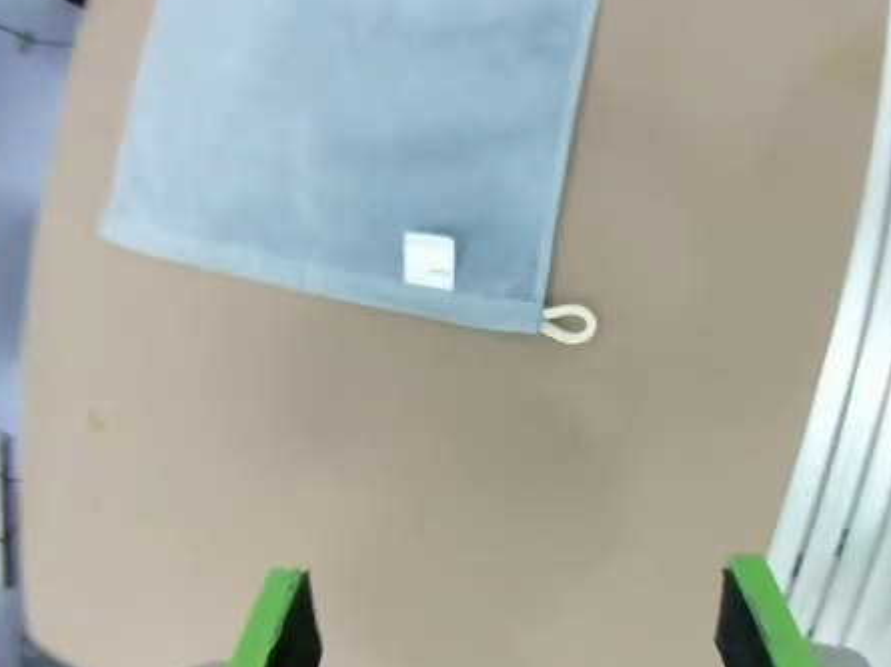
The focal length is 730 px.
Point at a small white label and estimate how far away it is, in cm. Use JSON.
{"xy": [429, 253], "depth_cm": 43.0}
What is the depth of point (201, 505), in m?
0.49
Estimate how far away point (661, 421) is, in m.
0.41
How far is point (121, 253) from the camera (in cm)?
48.6
